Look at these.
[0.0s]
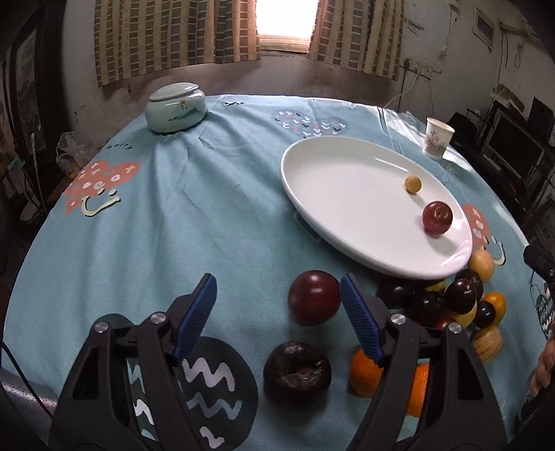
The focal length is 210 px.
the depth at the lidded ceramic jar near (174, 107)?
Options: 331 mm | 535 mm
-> 331 mm
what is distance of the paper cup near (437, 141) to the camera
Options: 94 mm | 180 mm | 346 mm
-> 346 mm
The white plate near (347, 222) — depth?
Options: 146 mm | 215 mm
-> 215 mm
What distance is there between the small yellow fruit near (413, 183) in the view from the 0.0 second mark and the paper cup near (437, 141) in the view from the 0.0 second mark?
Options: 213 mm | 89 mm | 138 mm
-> 213 mm
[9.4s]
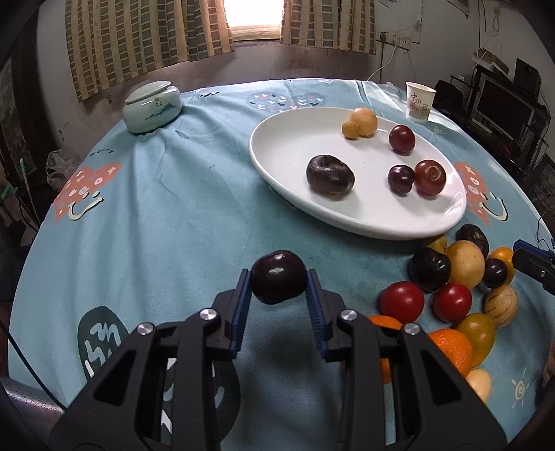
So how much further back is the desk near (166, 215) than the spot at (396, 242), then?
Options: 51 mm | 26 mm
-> 26 mm
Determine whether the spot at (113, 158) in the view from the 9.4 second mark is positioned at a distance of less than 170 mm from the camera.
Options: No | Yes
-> No
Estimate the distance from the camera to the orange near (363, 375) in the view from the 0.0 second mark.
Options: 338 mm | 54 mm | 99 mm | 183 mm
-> 99 mm
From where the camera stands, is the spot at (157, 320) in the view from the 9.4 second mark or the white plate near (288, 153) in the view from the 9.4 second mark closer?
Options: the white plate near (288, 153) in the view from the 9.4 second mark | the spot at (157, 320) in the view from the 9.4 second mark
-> the spot at (157, 320) in the view from the 9.4 second mark
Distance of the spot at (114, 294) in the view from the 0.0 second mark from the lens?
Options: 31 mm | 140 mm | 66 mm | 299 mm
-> 140 mm
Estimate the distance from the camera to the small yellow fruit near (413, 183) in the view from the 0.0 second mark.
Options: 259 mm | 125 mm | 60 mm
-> 259 mm
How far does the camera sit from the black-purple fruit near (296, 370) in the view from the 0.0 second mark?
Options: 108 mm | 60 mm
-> 108 mm
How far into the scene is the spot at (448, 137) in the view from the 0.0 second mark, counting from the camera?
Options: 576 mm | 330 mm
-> 330 mm
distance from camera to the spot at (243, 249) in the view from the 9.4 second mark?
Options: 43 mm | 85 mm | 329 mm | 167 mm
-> 167 mm
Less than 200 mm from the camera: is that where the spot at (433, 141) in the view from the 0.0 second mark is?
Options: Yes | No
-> No
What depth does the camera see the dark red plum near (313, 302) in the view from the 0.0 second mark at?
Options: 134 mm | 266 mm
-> 134 mm
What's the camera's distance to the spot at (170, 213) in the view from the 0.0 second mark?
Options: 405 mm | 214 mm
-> 214 mm
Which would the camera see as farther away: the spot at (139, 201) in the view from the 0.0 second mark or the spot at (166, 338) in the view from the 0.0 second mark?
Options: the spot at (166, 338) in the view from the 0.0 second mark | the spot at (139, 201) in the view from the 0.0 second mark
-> the spot at (139, 201) in the view from the 0.0 second mark
